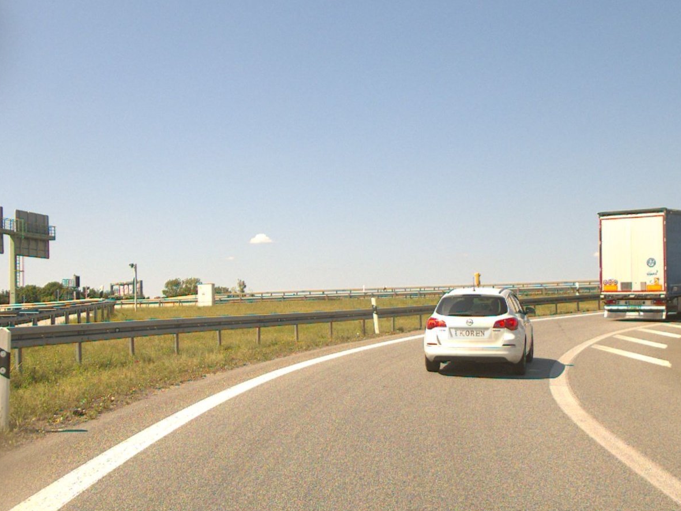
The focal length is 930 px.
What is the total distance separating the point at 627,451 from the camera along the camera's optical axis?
9.38m

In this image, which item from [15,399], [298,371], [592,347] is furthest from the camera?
[592,347]

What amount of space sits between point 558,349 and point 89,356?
11.5 meters

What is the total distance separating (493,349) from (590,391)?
1755 mm

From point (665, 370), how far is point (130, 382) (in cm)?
1026

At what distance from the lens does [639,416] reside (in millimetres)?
11993

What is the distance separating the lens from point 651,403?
13.3 metres

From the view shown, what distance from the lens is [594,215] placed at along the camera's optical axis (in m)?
36.3

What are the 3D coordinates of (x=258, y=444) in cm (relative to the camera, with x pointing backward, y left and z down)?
(-918, 81, 178)

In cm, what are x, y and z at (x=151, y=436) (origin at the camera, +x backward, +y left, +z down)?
(-944, 194, 178)

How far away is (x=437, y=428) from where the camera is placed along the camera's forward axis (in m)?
10.7

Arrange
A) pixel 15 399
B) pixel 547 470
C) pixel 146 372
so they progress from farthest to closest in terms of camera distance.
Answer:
pixel 146 372
pixel 15 399
pixel 547 470

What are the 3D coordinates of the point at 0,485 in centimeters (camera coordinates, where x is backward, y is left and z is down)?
(-700, 262, 169)

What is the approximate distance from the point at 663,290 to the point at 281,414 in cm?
2617

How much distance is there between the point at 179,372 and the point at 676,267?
25193mm

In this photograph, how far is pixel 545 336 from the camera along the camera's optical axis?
89.7ft

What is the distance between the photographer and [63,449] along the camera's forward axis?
8.54 metres

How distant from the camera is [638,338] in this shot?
26948 mm

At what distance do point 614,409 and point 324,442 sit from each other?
4971mm

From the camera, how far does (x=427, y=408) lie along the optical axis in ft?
40.4

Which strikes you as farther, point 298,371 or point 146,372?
point 298,371

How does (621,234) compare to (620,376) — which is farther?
(621,234)

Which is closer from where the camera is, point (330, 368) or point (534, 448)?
point (534, 448)
